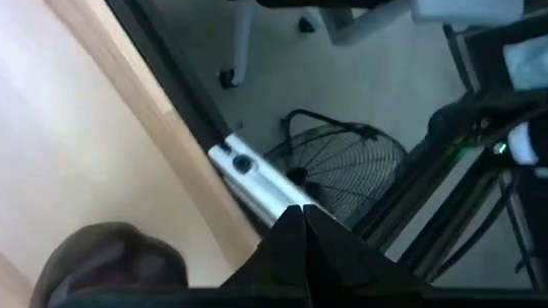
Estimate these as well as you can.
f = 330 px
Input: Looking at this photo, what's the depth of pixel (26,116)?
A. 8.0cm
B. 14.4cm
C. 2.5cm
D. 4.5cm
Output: B.
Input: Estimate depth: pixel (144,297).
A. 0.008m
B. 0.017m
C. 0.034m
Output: C.
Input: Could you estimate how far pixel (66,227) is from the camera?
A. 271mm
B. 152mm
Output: B.
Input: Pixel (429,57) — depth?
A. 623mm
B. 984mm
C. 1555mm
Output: C.
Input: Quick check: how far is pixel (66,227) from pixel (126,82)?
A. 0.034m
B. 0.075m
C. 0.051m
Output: B.
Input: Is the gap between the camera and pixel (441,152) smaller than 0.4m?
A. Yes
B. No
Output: A.
